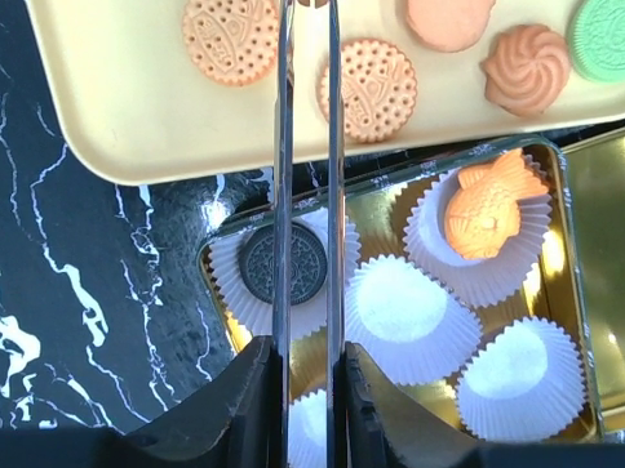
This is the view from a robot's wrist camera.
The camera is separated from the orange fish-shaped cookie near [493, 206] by 24cm.
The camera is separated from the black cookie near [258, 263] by 27cm.
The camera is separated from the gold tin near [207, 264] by 25cm.
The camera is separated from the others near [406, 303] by 27cm.
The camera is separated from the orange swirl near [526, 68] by 24cm.
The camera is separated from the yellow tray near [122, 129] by 26cm.
